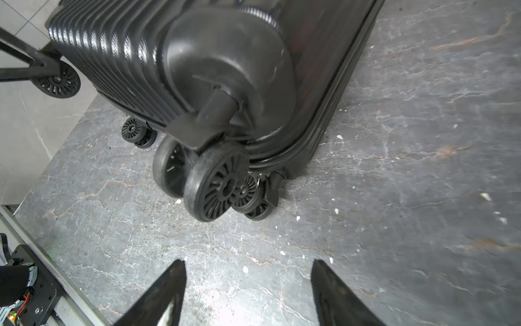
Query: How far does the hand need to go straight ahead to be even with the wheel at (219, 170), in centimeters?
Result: Ignoring sideways offset, the wheel at (219, 170) is ahead of the fingertips along the gripper's pointing direction by 2.8cm.
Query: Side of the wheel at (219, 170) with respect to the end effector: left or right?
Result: The lateral correction needed for the wheel at (219, 170) is to the left.
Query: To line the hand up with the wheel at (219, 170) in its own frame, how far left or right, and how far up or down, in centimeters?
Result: The sideways and vertical offset from the gripper's axis to the wheel at (219, 170) is 1.9cm left and 3.8cm up.
